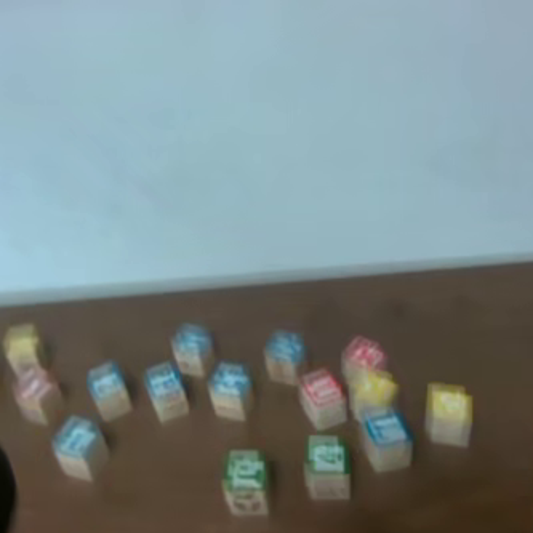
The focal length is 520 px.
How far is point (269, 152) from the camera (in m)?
0.58
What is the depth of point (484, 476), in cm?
40.3
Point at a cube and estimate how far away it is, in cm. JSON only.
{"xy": [245, 479], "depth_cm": 39.0}
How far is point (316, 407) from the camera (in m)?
0.45
